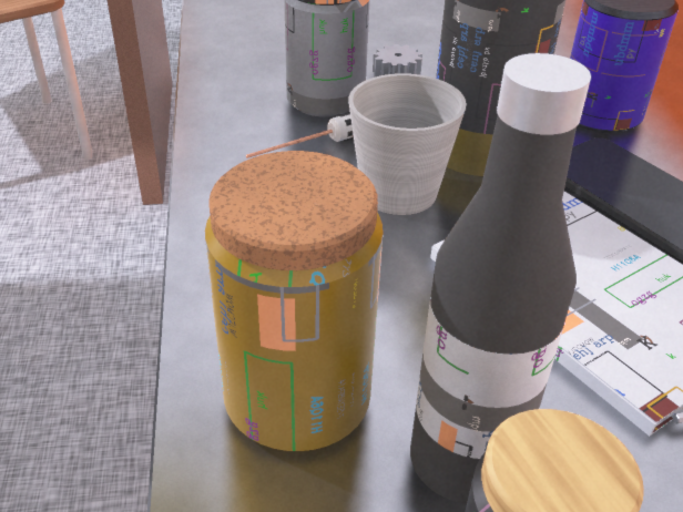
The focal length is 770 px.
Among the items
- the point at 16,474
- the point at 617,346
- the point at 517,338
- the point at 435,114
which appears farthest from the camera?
the point at 16,474

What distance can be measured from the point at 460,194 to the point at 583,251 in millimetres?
112

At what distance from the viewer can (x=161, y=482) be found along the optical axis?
409mm

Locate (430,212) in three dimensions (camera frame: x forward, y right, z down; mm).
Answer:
(601, 69, -34)

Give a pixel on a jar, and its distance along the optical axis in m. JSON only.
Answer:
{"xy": [325, 40], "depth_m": 0.656}

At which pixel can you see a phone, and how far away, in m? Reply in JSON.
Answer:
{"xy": [658, 204], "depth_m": 0.601}

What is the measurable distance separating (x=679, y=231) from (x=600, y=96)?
0.510ft

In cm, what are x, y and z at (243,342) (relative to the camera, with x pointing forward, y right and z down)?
(37.6, -4.8, 4.3)

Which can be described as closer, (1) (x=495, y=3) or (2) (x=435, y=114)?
(1) (x=495, y=3)

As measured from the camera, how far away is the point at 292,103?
71.3 centimetres

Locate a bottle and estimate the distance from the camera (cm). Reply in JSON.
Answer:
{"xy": [501, 278], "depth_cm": 31.3}

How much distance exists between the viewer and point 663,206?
599 millimetres

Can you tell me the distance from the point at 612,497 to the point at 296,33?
0.49 metres

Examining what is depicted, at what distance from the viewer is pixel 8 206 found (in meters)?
1.93

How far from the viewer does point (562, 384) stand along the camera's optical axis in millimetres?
472

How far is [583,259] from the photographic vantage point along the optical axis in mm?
543

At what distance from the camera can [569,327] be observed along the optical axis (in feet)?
1.62

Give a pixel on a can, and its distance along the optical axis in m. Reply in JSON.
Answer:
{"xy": [621, 51], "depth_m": 0.645}

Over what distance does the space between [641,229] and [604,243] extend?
4.2 centimetres

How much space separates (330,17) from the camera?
64.3 cm
